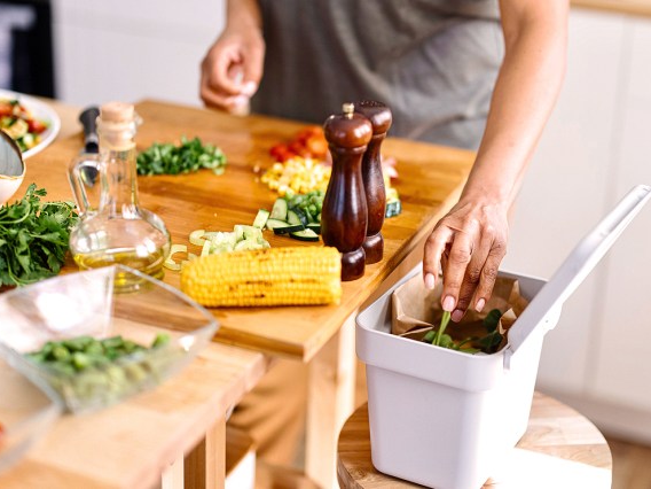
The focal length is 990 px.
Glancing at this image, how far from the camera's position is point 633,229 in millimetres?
2794

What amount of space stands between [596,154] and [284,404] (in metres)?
1.24

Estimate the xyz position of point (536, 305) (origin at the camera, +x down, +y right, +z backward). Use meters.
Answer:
(0.08, 0.27, -1.25)

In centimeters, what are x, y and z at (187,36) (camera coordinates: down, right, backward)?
(-73, -49, -346)

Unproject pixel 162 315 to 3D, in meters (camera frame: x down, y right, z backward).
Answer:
(0.09, -0.20, -1.22)

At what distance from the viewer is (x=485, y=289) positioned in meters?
1.43

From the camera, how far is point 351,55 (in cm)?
217

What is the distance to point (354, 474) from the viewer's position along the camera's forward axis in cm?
146

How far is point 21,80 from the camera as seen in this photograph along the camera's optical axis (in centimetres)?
363

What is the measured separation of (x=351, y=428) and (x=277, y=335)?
43 centimetres

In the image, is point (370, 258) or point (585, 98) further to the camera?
point (585, 98)

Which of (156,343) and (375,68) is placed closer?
(156,343)

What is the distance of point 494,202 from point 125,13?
2.41 metres

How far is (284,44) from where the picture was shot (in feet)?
7.41

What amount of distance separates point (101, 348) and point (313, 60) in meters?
1.26

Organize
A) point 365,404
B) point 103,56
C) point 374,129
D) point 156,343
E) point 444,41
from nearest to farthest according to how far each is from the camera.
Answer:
point 156,343 → point 374,129 → point 365,404 → point 444,41 → point 103,56

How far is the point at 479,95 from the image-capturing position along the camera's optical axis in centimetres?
219

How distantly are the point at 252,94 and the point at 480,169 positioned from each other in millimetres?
925

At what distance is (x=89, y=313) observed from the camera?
1.21 metres

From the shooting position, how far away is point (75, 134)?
2006 millimetres

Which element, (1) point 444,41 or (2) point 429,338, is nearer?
(2) point 429,338

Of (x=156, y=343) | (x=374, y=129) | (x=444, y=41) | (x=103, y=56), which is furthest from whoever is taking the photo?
(x=103, y=56)

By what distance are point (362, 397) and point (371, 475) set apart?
2.36ft
